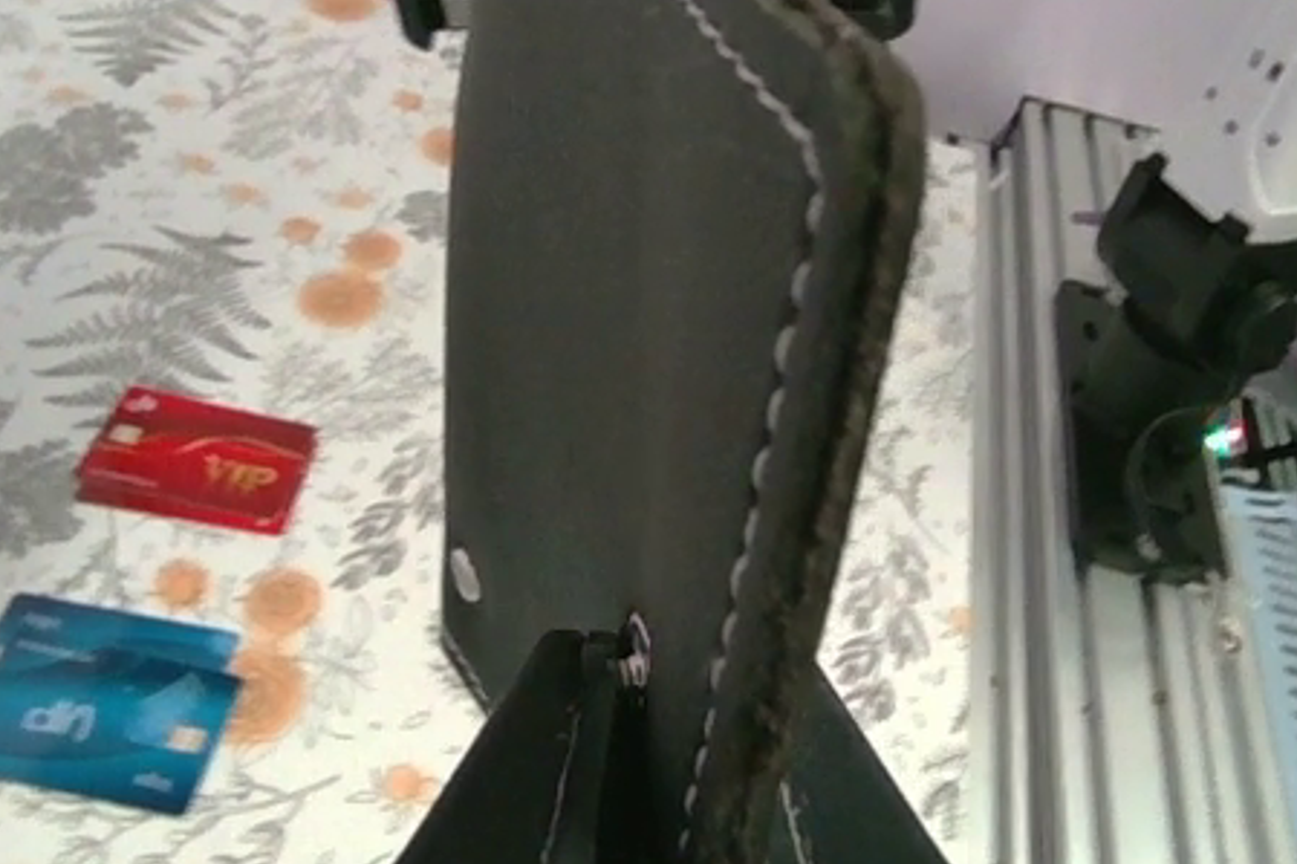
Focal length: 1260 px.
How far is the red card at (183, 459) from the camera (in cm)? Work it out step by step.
Physical size ≈ 8.9 cm
Endpoints: (97, 440), (302, 486)
Size in the image = √((302 − 97)² + (486 − 440)²) = 210 px
Distance from the camera = focal length × physical size ÷ size in the image = 1260 × 8.9 ÷ 210 = 53.4 cm
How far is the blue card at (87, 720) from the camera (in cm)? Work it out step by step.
Physical size ≈ 4.9 cm
Endpoints: (73, 791), (103, 649)
Size in the image = √((103 − 73)² + (791 − 649)²) = 145 px
Distance from the camera = focal length × physical size ÷ size in the image = 1260 × 4.9 ÷ 145 = 42.6 cm
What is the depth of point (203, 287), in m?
0.603
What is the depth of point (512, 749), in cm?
7.2
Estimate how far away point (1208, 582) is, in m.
0.560
